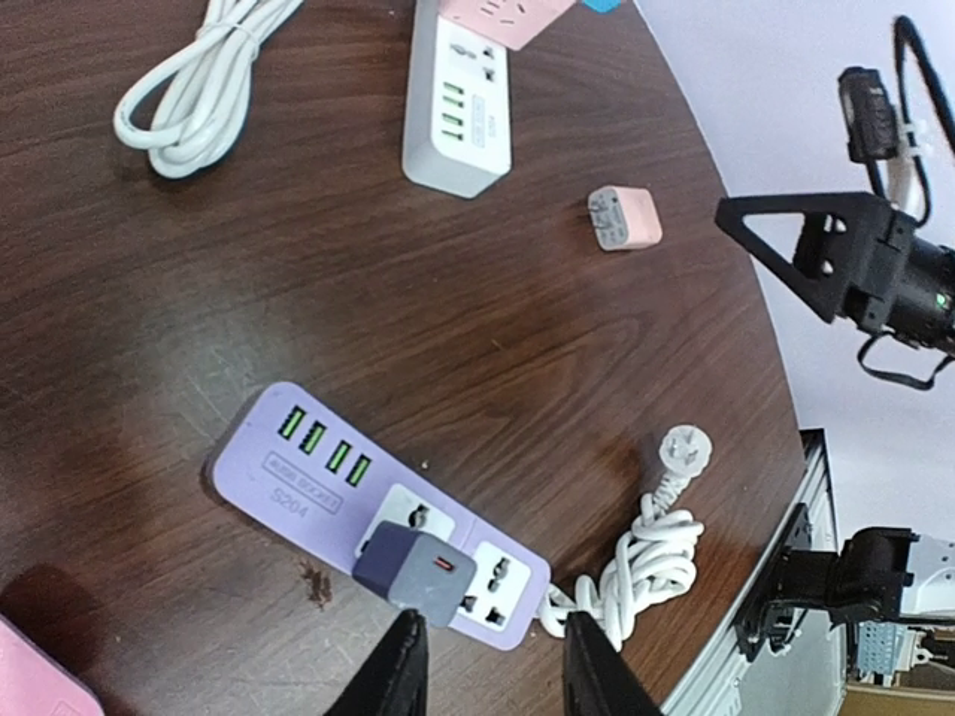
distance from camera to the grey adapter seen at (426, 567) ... 0.157 m
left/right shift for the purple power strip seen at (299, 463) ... 0.070 m to the left
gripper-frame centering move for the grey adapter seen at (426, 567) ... 0.023 m to the left; 0.037 m down
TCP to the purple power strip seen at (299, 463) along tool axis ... 0.077 m
